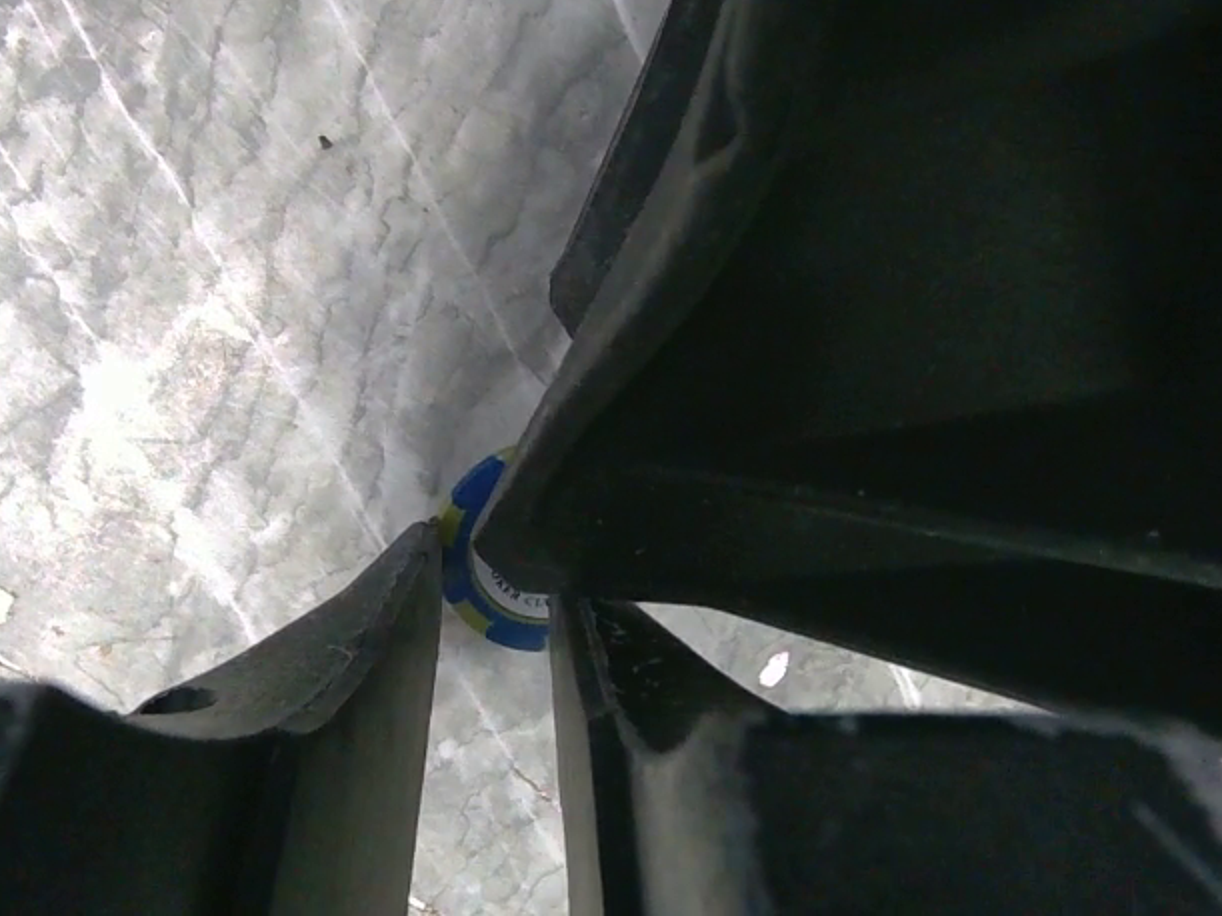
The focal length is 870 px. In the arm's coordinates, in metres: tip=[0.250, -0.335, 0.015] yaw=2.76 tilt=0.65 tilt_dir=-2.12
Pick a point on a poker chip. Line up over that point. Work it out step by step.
Poker chip: pixel (507, 615)
Going straight down, the gripper lands at: (494, 532)
Offset right in the image: about 0.002 m
Offset up in the image: about -0.015 m
Image right, in the arm's axes = (cos(yaw), sin(yaw)) = (cos(2.76), sin(2.76)) = (-0.928, 0.372)
Image up, in the arm's axes = (-sin(yaw), cos(yaw)) = (-0.372, -0.928)
Move = offset right * image right + offset up * image up = 0.002 * (-0.928, 0.372) + (-0.015) * (-0.372, -0.928) = (0.004, 0.015) m
Goal = tip + move = (0.250, -0.335) + (0.004, 0.015) = (0.254, -0.320) m
Length of the move = sqrt(0.004^2 + 0.015^2) = 0.016 m
Lined up before moving (within 0.02 m)? 0.016 < 0.02, so yes
